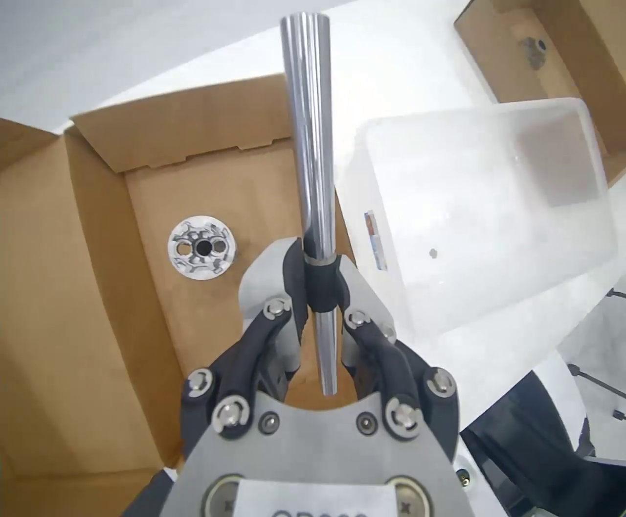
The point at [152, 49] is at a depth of 12 in.
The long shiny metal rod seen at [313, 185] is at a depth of 4 in.
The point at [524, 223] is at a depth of 13 in.
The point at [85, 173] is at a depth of 8 in.
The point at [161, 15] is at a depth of 13 in.
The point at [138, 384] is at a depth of 8 in.
